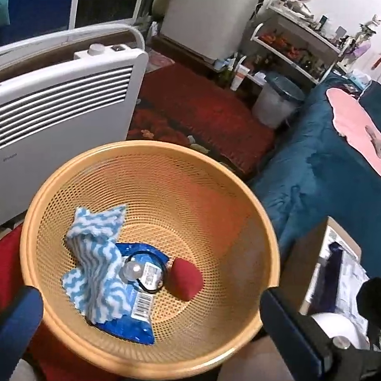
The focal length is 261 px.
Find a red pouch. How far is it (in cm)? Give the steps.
Location: (186, 278)
Edges: (173, 295), (194, 264)
Span in the image = √((194 - 173)² + (295 - 264)²) = 37 px
Physical span ≈ 4.7 cm
Depth = focal length · physical span / span in the image = 261 · 4.7 / 37 = 33.2 cm
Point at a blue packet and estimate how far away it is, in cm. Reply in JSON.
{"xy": [137, 314], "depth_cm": 26.5}
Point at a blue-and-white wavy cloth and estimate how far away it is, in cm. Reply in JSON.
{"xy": [95, 258], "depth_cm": 27.6}
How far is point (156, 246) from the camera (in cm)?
35.0
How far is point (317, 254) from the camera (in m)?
0.266
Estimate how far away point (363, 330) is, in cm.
18.2
